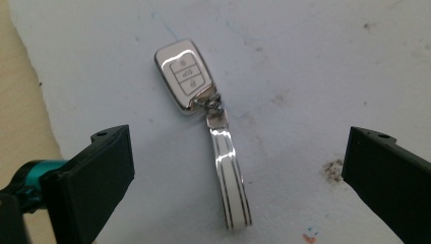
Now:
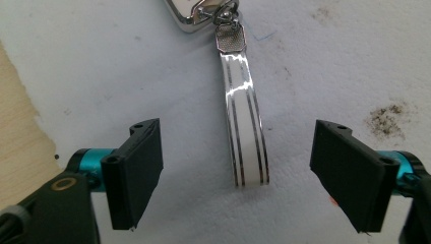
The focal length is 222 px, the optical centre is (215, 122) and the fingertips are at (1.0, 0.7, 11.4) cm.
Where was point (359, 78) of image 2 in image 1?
[310, 141]
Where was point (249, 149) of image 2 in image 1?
[235, 200]
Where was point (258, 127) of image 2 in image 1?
[241, 184]
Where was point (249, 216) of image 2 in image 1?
out of view
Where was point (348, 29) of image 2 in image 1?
[297, 109]
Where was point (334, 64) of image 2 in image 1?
[292, 132]
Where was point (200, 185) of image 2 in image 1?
[196, 229]
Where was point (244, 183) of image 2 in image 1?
[233, 225]
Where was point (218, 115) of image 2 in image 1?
[210, 174]
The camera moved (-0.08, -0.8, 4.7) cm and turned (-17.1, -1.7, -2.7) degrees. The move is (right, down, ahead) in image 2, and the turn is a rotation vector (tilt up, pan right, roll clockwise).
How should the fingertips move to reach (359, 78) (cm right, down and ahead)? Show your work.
Same point in image 1: (310, 141)
Lens distortion: small
Without the rotation = (310, 141) rotated by (17.1, 1.7, 2.7) degrees = (320, 79)
Disparity in x = 320 - 359 = -39 px
Pixels from centre = 320 - 215 = 105 px
Depth = (focal length × move right - pixels from centre × move ahead) / disparity = (222 × (-0.08) - 105 × 4.7) / (-39) = (-17.76 - 493.5) / (-39) = -511.26 / (-39) = 13.1 cm
Right of the camera = (x - centre x) × depth / focal length = (359 - 215) × 13.1 / 222 = 8.5 cm
Down from the camera = (y - centre y) × depth / focal length = (78 - 122) × 13.1 / 222 = -2.6 cm
From the fingertips = (right, down, depth) - fingertips = (8.5, -2.6, 13.1) - (1.0, 0.7, 11.4) = (7.5, -3.3, 1.7) cm
Is that point where the fingertips would close? no
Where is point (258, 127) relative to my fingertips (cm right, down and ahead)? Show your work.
Same point in image 1: (241, 184)
Lens distortion: small, but the parallax is too slight for a reliable depth
Depth ≈ 12.4 cm
Right of the camera = (x - centre x) × depth / focal length = (258 - 215) × 12.4 / 222 = 2.4 cm
Down from the camera = (y - centre y) × depth / focal length = (127 - 122) × 12.4 / 222 = 0.3 cm
From the fingertips = (right, down, depth) - fingertips = (2.4, 0.3, 12.4) - (1.0, 0.7, 11.4) = (1.4, -0.4, 1.0) cm
Is that point where the fingertips would close? maybe
